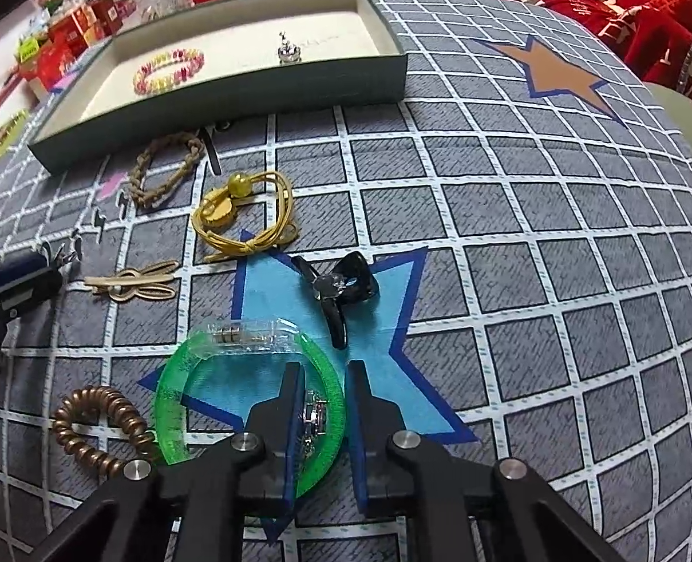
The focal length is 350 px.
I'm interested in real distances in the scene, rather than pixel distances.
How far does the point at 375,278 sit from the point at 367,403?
6.9 centimetres

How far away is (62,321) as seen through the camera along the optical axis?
0.476ft

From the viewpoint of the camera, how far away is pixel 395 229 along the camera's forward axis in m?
0.164

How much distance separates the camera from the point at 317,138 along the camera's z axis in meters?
0.195

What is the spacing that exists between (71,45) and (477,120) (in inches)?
104.30

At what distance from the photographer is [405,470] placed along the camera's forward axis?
0.223ft

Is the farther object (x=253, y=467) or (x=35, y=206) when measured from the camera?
(x=35, y=206)

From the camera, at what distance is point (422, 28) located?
0.900 feet

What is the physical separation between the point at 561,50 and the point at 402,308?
36.8cm

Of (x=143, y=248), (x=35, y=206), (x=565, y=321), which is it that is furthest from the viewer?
(x=35, y=206)

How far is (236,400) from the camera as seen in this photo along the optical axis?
13.0 centimetres

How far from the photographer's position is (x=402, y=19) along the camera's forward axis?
0.286 metres

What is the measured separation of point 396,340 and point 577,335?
3.47 inches

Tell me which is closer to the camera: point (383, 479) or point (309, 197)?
point (383, 479)

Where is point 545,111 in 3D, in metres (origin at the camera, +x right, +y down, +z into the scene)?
(0.153, -0.128, 0.213)

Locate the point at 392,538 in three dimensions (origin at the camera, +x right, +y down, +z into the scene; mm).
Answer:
(19, 95, 104)

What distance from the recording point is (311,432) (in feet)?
0.365
